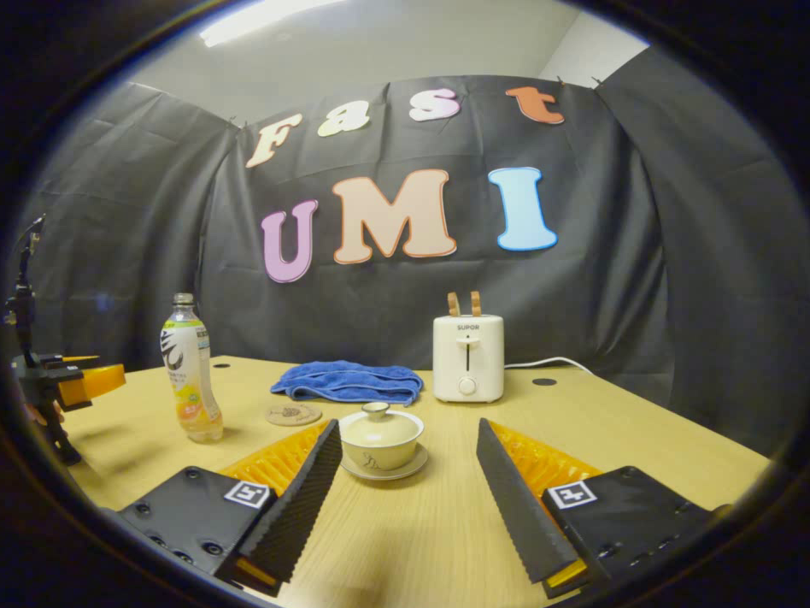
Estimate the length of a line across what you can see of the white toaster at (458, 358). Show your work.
Real size ≈ 12.9 cm
Opposite edges: (433, 359), (503, 358)
Size in pixels = √((503 − 433)² + (359 − 358)²) = 70 px
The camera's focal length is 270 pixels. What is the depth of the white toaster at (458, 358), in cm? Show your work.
Depth = focal length × real size ÷ size in pixels = 270 × 12.9 ÷ 70 = 49.8 cm
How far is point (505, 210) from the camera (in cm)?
75.5
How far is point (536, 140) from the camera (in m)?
0.718
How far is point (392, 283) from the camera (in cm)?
84.3
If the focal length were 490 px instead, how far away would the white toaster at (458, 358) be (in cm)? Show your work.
Depth = focal length × real size ÷ size in pixels = 490 × 12.9 ÷ 70 = 90.3 cm
